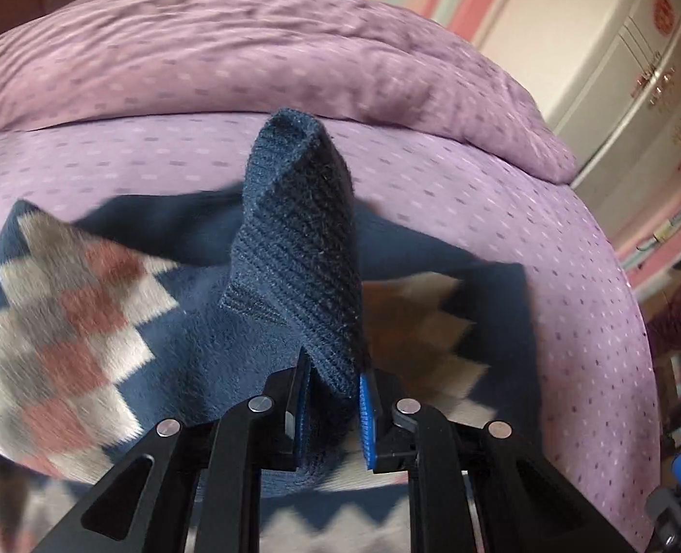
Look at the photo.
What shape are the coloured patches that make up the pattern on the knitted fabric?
Diamonds
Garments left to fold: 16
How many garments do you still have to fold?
I still have 16 garments to fold.
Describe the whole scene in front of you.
A black two-fingered gripper is holding up a ribbed navy part of a knitted garment with a diamond pattern. The garment lies on a lilac bed sheet covered in small marks, with rumpled purple bedding behind it. Pale cabinet doors are visible in the upper right.
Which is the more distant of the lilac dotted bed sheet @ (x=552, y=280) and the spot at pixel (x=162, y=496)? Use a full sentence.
Seen from the camera, of the lilac dotted bed sheet @ (x=552, y=280) and the spot at pixel (x=162, y=496) the further one is the lilac dotted bed sheet @ (x=552, y=280).
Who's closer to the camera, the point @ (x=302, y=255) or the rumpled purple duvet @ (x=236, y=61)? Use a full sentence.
Looking at the point @ (x=302, y=255) and the rumpled purple duvet @ (x=236, y=61), what sits nearer the lens is the point @ (x=302, y=255).
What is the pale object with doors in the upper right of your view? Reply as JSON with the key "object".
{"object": "cabinet"}
